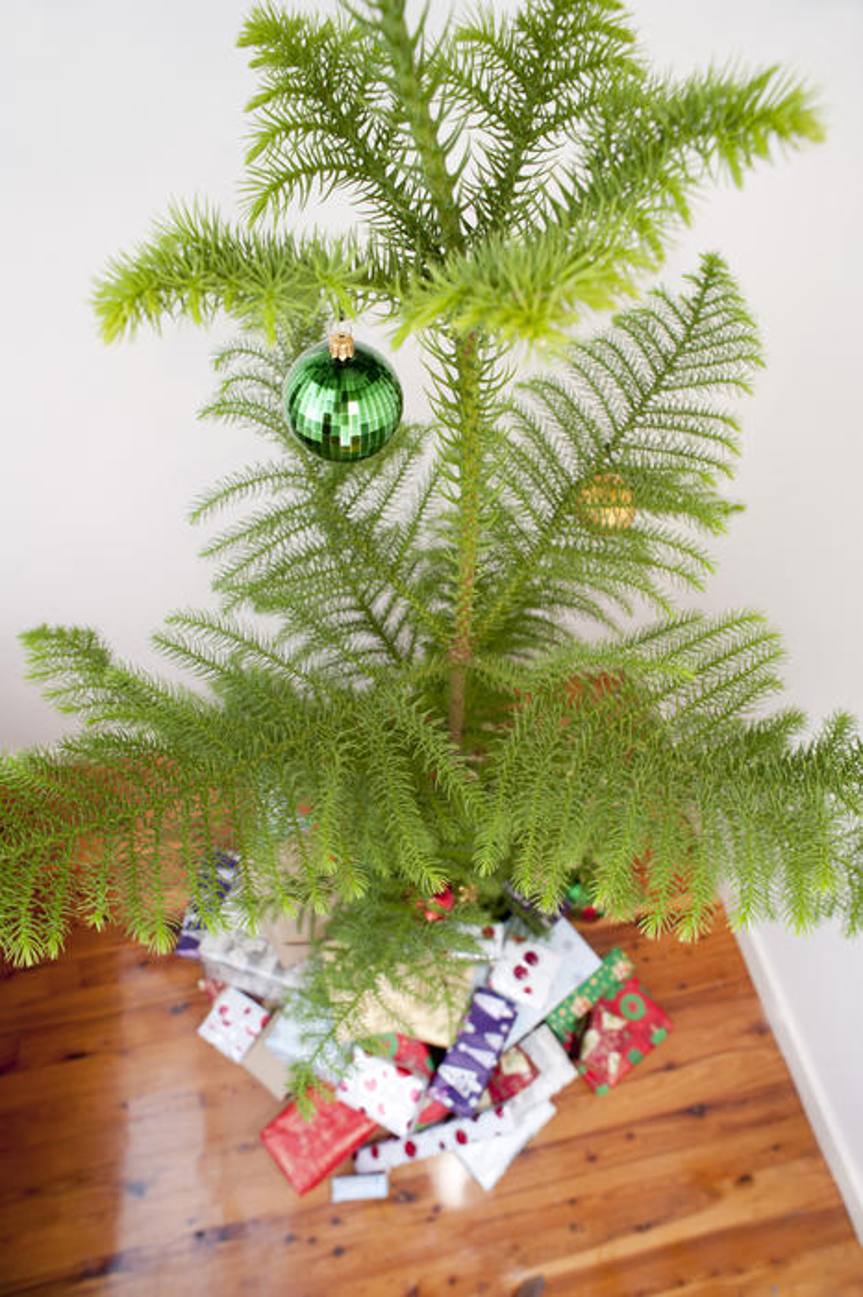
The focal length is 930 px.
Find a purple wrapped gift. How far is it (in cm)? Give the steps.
Position in the image: (473, 1053)
Edges: (449, 1107), (499, 994)
Span in pixels = √((499 − 449)² + (1107 − 994)²) = 124 px
Physical span ≈ 23.0 cm
Distance from the camera = focal length × physical span ÷ span in pixels = 930 × 23.0 ÷ 124 = 172.5 cm
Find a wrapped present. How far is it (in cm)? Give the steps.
Position in the image: (436, 1140)
Edges: (354, 1164), (512, 1118)
Span in pixels = √((512 − 354)² + (1164 − 1118)²) = 165 px
Physical span ≈ 31.1 cm
Distance from the camera = focal length × physical span ÷ span in pixels = 930 × 31.1 ÷ 165 = 175.3 cm
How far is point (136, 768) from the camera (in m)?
1.018
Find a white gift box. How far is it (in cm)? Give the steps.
Position in the image: (563, 975)
Edges: (508, 1047), (573, 927)
Span in pixels = √((573 − 508)² + (1047 − 927)²) = 136 px
Physical span ≈ 27.5 cm
Distance from the camera = focal length × physical span ÷ span in pixels = 930 × 27.5 ÷ 136 = 188.1 cm
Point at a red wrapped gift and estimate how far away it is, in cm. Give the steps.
Position in the image: (315, 1138)
Edges: (275, 1158), (363, 1114)
Span in pixels = √((363 − 275)² + (1158 − 1114)²) = 98 px
Physical span ≈ 18.7 cm
Distance from the camera = focal length × physical span ÷ span in pixels = 930 × 18.7 ÷ 98 = 177.5 cm
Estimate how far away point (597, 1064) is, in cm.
183.8
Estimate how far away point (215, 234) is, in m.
0.760
